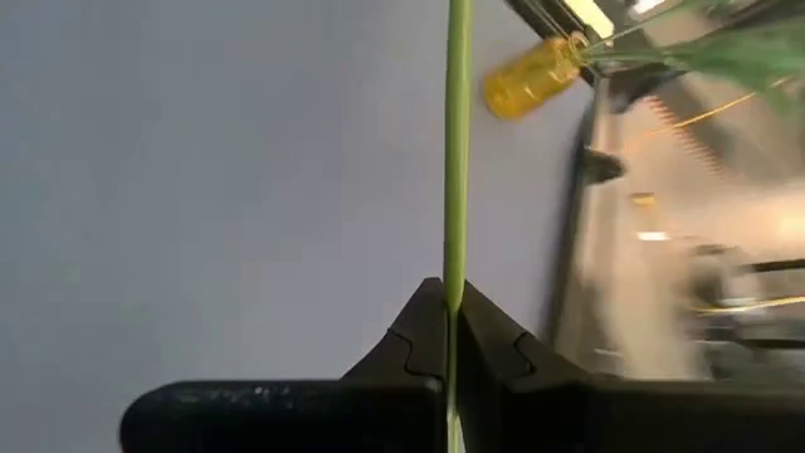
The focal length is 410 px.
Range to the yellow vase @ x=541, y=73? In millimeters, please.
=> Roughly 423mm from the viewpoint.
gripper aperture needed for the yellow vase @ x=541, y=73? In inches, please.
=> Probably around 2.1in.
